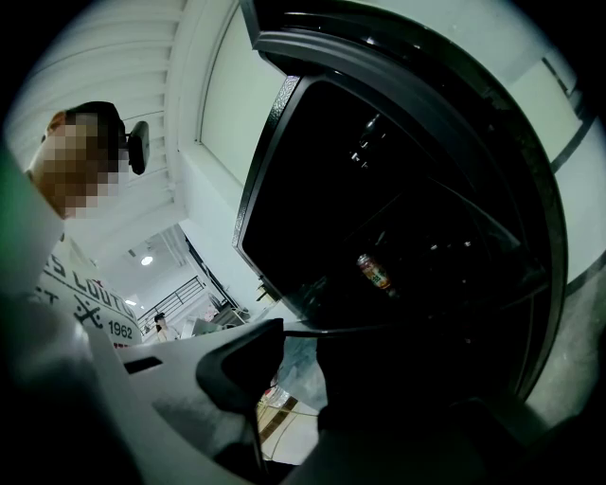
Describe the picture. A fisheye view shows a large, glossy black panel with a small colourful item in its dark area, and a person in a white top with a blurred face on the left.
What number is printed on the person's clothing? 1962
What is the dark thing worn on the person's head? A cap
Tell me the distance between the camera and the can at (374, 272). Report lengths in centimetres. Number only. 36.0
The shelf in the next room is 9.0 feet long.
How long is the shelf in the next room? The shelf in the next room is 9.0 feet long.
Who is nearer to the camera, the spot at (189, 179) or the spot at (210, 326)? spot at (210, 326)
